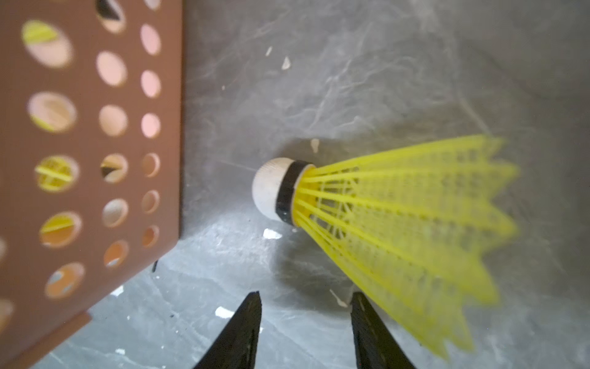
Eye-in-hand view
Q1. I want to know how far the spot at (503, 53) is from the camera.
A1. 8.6 cm.

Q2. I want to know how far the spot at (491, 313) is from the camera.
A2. 10.2 cm.

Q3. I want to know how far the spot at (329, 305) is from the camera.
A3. 11.1 cm.

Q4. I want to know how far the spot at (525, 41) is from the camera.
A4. 8.4 cm.

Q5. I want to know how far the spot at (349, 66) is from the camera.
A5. 9.3 cm.

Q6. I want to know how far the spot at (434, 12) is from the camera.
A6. 8.6 cm.

